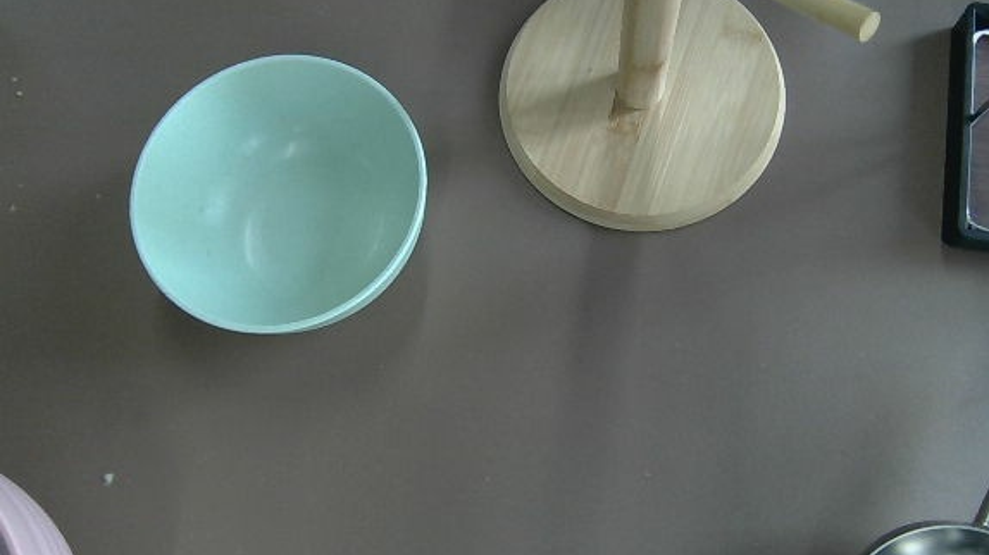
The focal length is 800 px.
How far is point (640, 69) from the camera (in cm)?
37.6
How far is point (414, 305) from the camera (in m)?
0.402
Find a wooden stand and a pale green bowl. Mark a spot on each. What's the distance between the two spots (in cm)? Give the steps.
Wooden stand: pixel (641, 97), depth ≈ 40.1 cm
Pale green bowl: pixel (278, 192), depth ≈ 40.6 cm
Difference across the image ≈ 19.1 cm
Depth difference = 40.6 - 40.1 = 0.5 cm
Distance = sqrt(difference across the image^2 + depth difference^2) = sqrt(19.1^2 + 0.5^2) = 19.1 cm
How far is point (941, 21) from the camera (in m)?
0.436
